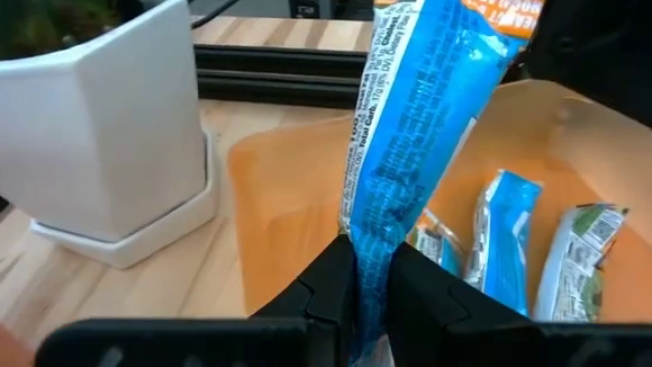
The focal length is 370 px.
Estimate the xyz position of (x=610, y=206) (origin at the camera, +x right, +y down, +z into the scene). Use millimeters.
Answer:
(166, 13, 206)

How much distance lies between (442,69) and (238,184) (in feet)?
0.522

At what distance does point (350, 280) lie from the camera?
0.250 feet

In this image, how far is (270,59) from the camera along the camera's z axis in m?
0.385

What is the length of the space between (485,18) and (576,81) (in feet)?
0.200

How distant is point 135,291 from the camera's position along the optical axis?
226 millimetres

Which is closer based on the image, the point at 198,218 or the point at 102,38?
the point at 102,38

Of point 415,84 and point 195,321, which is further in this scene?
point 415,84

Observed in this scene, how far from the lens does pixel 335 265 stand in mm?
82

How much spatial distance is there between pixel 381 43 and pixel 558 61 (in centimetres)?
7.2

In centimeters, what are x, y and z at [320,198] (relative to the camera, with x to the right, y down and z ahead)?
(-0.4, 1.1, 26.1)

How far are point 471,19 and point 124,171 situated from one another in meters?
0.182

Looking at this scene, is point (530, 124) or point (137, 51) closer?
point (137, 51)

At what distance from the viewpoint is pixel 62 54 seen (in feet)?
0.483

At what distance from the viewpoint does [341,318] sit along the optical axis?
0.061 meters

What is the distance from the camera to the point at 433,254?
19.7cm

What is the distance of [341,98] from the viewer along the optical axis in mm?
345

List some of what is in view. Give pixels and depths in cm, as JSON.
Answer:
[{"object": "blue bar", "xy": [406, 128], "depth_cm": 8.3}, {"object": "orange tray", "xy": [277, 196], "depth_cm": 25.1}]
